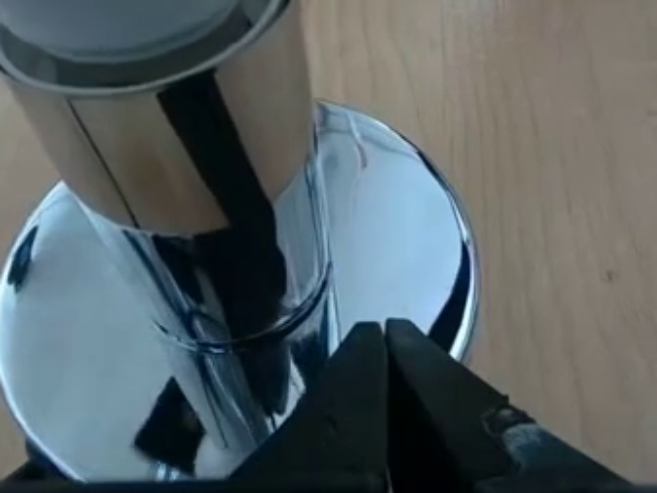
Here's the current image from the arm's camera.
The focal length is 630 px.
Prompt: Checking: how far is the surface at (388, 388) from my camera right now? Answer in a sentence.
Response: I'd estimate 8.5 centimetres.

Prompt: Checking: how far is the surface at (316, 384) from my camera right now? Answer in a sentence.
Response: I'd estimate 8.0 centimetres.

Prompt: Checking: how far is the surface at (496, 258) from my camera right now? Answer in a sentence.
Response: I'd estimate 13.9 centimetres.

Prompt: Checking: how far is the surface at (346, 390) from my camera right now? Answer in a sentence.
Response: I'd estimate 7.8 centimetres.

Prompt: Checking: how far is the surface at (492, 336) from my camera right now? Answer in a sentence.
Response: I'd estimate 12.8 centimetres.

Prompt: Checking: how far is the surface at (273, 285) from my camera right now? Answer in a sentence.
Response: I'd estimate 9.7 centimetres.

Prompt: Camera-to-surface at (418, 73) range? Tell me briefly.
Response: 17.5 centimetres.

